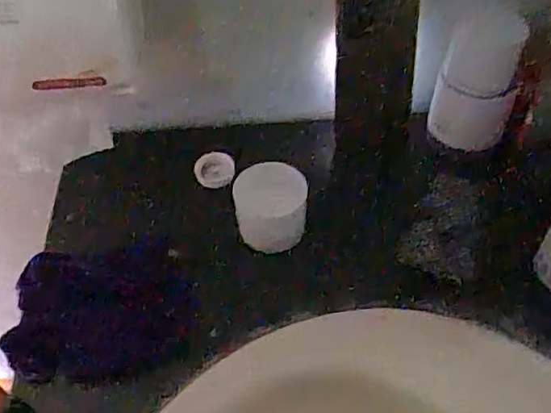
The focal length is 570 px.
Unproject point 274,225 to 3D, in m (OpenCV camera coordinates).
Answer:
(-0.001, 0.018, 0.527)

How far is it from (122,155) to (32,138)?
0.263ft

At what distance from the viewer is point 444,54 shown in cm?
54.4

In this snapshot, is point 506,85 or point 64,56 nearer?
point 64,56

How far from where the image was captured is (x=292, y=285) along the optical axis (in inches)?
21.58

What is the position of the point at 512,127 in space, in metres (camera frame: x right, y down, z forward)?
(0.236, -0.078, 0.571)

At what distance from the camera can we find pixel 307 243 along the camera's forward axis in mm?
535

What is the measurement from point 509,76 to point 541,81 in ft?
0.09

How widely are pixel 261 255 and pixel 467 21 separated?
0.28 meters

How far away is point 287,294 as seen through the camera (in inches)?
21.59

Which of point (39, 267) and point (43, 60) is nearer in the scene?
point (43, 60)

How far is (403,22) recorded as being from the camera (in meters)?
0.52

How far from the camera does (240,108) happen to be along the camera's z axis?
0.62 meters

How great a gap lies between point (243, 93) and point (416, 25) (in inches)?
7.39

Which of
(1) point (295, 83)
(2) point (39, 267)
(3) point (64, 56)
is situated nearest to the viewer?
(3) point (64, 56)

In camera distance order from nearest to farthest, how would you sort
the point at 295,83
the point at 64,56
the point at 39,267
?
the point at 64,56 → the point at 39,267 → the point at 295,83

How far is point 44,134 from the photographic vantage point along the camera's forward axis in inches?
20.26

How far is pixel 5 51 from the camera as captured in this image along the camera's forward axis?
0.45 m

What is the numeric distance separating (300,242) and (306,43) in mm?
189

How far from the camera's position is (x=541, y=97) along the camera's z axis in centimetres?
54.7

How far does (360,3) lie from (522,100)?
19.0cm

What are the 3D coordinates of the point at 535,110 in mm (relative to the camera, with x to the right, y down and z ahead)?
(250, -93, 552)

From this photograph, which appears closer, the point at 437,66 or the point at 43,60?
the point at 43,60
